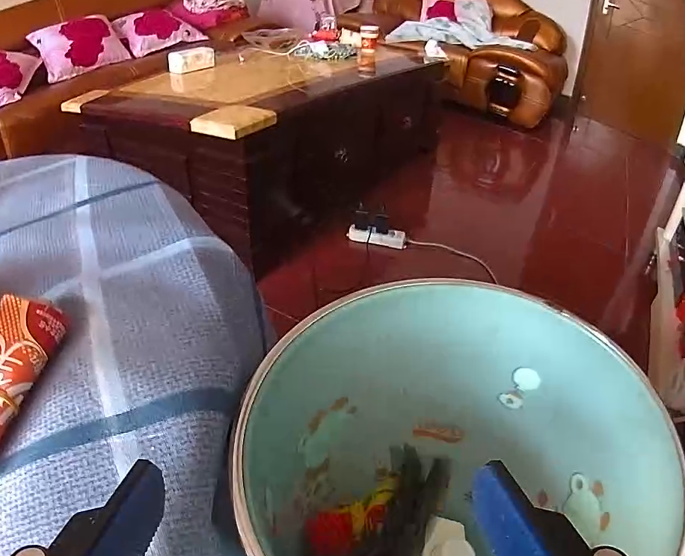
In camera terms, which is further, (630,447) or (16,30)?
(16,30)

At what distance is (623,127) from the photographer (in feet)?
9.815

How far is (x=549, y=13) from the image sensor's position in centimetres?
278.9

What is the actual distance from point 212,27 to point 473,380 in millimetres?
2735

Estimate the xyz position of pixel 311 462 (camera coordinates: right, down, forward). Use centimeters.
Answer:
(-1.9, 11.7, 27.8)

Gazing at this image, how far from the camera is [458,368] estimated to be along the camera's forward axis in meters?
0.291

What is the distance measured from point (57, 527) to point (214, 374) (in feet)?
0.299

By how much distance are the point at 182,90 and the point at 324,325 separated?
1.185 m

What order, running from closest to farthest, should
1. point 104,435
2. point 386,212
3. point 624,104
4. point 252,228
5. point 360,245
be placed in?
point 104,435 → point 252,228 → point 360,245 → point 386,212 → point 624,104

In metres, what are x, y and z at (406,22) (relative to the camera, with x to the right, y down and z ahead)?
(0.409, -1.608, 2.555)

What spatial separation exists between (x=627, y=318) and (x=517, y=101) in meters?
1.551

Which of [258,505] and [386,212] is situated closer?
[258,505]

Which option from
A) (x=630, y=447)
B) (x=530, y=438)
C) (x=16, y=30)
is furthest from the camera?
(x=16, y=30)

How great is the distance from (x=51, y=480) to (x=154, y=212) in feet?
0.603

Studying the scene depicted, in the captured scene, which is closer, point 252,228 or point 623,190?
point 252,228

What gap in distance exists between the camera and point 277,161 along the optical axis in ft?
3.578

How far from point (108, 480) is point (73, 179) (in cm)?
28.3

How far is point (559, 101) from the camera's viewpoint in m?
3.059

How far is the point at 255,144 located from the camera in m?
0.991

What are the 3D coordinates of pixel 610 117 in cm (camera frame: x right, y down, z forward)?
(207.3, -131.7, 301.1)

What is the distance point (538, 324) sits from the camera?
10.17 inches

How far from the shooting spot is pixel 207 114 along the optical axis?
0.987 m

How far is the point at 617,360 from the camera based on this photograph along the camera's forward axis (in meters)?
0.225
